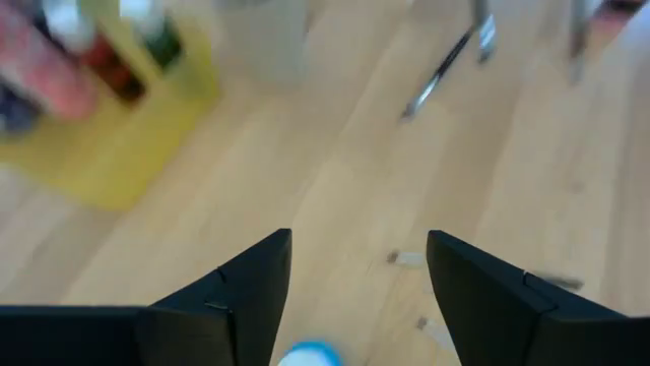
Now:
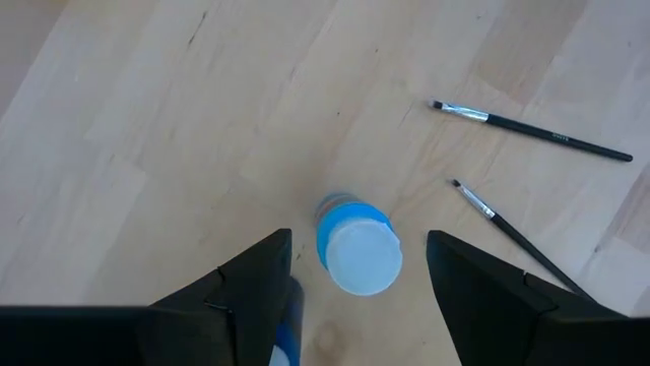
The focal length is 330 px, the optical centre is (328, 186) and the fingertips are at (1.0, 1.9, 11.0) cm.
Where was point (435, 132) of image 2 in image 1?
[395, 280]
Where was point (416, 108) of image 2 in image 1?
[376, 262]
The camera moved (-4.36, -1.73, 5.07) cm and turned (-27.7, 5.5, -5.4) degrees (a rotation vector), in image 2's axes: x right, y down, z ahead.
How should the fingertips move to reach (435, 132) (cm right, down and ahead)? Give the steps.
In image 1: (395, 280)
Lens distortion: small
Corrected for the turn = (395, 280) rotated by (27.7, -5.5, 5.4) degrees = (360, 121)
Shift in x = 360 − 435 = -75 px
Pixels from centre = 360 − 328 = 32 px
Depth = (focal length × move right − pixels from centre × move ahead) / shift = (330 × (-4.36) − 32 × 5.07) / (-75) = (-1438.8 − 162.24) / (-75) = -1601.04 / (-75) = 21.3 cm
Right of the camera = (x − centre x) × depth / focal length = (435 − 328) × 21.3 / 330 = 6.9 cm
Down from the camera = (y − centre y) × depth / focal length = (132 − 186) × 21.3 / 330 = -3.5 cm
Offset = (right, down, depth) − fingertips = (6.9, -3.5, 21.3) − (1.0, 1.9, 11.0) = (5.9, -5.4, 10.3) cm
Between the fingers? no
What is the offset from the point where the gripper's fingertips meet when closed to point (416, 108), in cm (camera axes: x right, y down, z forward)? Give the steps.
In image 1: (376, 262)
Lens distortion: small
Corrected for the turn = (376, 262) rotated by (27.7, -5.5, 5.4) degrees = (344, 102)
Shift in x = 344 − 416 = -72 px
Pixels from centre = 344 − 328 = 16 px
Depth = (focal length × move right − pixels from centre × move ahead) / shift = (330 × (-4.36) − 16 × 5.07) / (-72) = (-1438.8 − 81.12) / (-72) = -1519.92 / (-72) = 21.1 cm
Right of the camera = (x − centre x) × depth / focal length = (416 − 328) × 21.1 / 330 = 5.6 cm
Down from the camera = (y − centre y) × depth / focal length = (108 − 186) × 21.1 / 330 = -5.0 cm
Offset = (right, down, depth) − fingertips = (5.6, -5.0, 21.1) − (1.0, 1.9, 11.0) = (4.6, -6.9, 10.1) cm
Between the fingers? no
